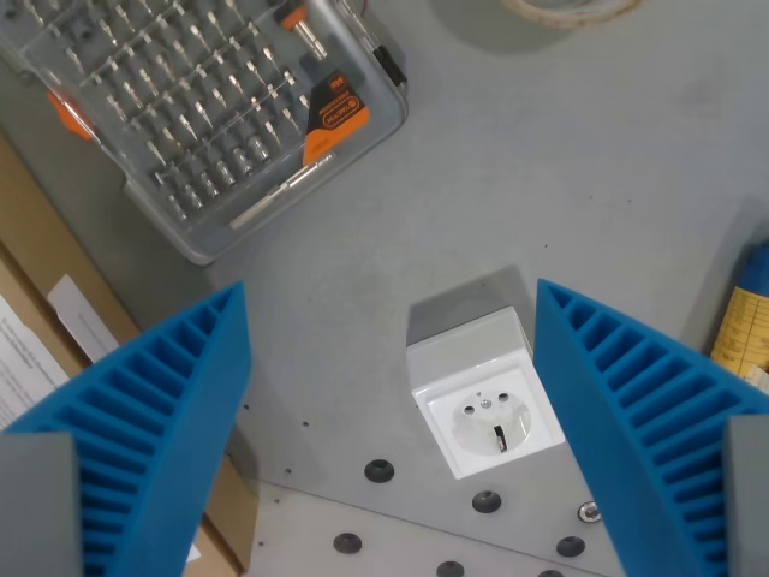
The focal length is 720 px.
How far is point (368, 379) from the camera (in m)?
0.412
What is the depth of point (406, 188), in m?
0.362
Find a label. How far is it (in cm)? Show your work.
Pixel: (340, 113)
Opposite edges: (310, 101), (339, 141)
Size in the image = sqrt((339 - 310)**2 + (141 - 101)**2) = 49 px
Real size ~ 2.1 cm
Depth = focal length * real size / size in the image = 720 * 2.1 / 49 = 30.9 cm
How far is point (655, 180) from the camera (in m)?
0.362
